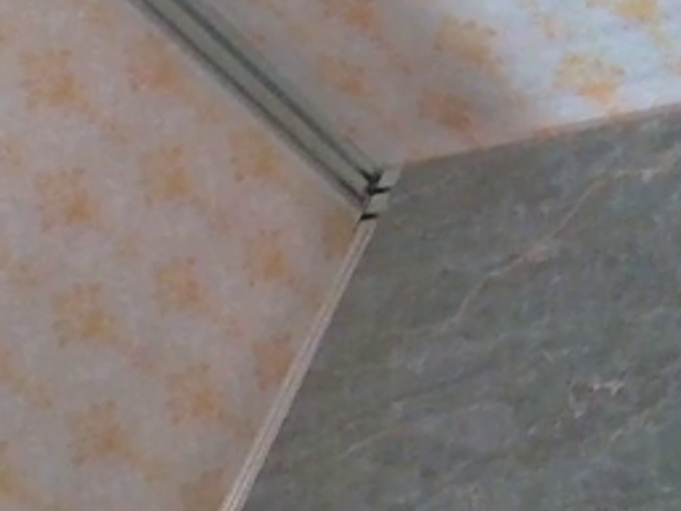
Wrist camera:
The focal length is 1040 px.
Input: Given point (520, 173) and point (576, 266), return the one farther from the camera.
A) point (576, 266)
B) point (520, 173)
Output: B)
Input: depth from camera for point (149, 141)
A) 405.8 centimeters
B) 187.7 centimeters
C) 86.8 centimeters
Output: C)
Input: So how far is point (576, 231) from point (258, 271)?
A) 6.7 centimeters
B) 31.8 centimeters
C) 69.2 centimeters
D) 14.6 centimeters
Output: B)
Input: Which object lies further away from the lens, point (576, 231) or point (258, 271)?
A) point (258, 271)
B) point (576, 231)
Output: A)
Input: How far away from the viewer does point (406, 281) sit?
A) 46.6 centimeters
B) 82.1 centimeters
Output: B)
Input: How far off is point (223, 316) from whoever took this picture?
A) 192.6 centimeters
B) 90.7 centimeters
C) 20.1 centimeters
D) 42.7 centimeters
Output: B)
Input: What's the as-the-crow-flies distance from point (520, 173) to point (149, 141)?
A) 66.4 centimeters
B) 30.7 centimeters
Output: B)
Input: How far is point (223, 316) from point (406, 281)?
A) 12.3 centimeters
B) 8.4 centimeters
C) 5.8 centimeters
D) 18.0 centimeters
Output: D)
